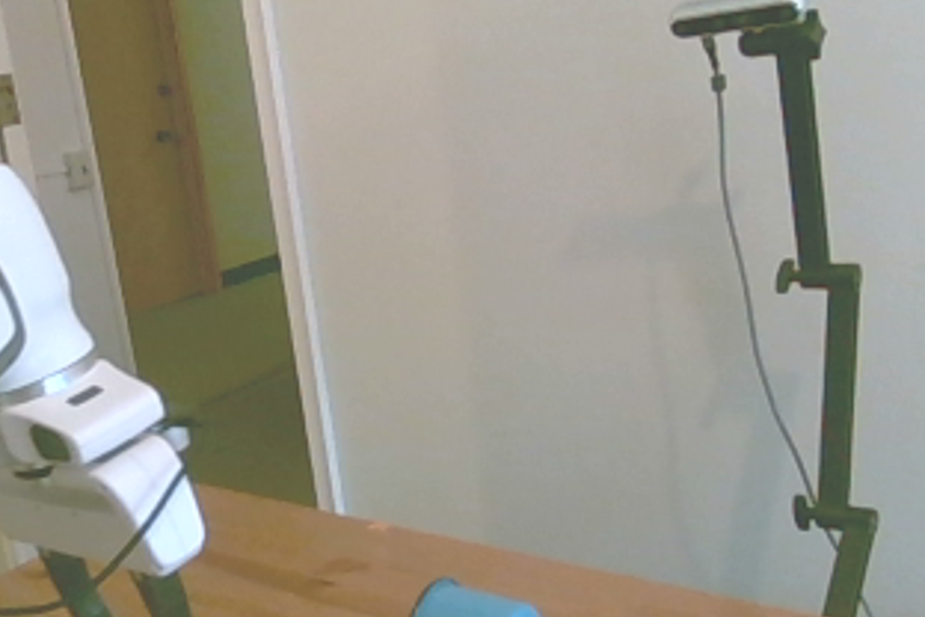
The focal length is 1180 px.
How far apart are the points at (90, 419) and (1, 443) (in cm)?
6.7
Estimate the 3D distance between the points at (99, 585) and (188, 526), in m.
0.155
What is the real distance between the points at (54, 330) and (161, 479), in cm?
10.9
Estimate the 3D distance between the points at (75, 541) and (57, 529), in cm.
1.9
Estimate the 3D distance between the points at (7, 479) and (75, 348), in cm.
13.1
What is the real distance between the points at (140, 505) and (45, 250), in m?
0.160
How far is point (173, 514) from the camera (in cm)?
68.2
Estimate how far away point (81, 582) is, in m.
0.798
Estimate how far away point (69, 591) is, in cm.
80.0
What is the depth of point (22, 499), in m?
0.771
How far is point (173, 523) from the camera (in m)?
0.682
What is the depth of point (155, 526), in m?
0.674
